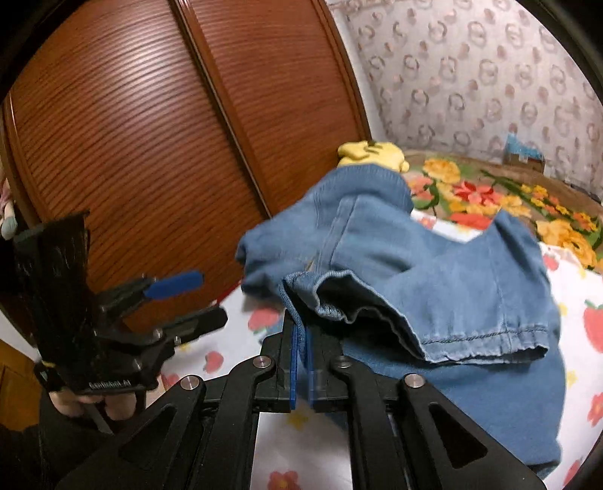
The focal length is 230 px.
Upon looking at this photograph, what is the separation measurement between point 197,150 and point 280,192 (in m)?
0.338

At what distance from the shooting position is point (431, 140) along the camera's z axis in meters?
1.555

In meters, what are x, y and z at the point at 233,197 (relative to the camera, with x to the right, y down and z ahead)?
(-0.178, -0.197, 0.679)

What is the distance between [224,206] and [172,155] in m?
0.218

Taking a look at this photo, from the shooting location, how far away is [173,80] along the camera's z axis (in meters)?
0.433

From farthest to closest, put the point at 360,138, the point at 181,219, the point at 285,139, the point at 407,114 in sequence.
the point at 407,114
the point at 360,138
the point at 285,139
the point at 181,219

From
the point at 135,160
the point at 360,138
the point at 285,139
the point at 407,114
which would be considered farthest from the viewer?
the point at 407,114

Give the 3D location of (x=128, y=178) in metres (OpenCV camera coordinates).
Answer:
(-0.395, -0.204, 0.451)

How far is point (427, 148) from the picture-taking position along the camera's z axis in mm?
1625

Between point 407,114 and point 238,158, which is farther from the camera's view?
point 407,114

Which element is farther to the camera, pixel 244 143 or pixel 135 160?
pixel 244 143

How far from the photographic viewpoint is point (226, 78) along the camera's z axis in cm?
52.4

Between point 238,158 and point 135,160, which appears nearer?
point 135,160

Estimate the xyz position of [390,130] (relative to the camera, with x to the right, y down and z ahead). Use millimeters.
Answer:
(855, -1181, 1785)

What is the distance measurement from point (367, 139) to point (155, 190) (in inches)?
41.21

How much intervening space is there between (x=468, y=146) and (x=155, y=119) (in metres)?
1.980

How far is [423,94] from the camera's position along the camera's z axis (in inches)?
52.23

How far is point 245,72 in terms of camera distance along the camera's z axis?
55.7 cm

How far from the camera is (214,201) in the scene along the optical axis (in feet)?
2.097

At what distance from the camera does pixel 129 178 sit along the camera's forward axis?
0.452 metres

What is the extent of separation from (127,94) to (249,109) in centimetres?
37.2

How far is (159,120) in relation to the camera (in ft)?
1.490

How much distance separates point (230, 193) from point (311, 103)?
511 mm
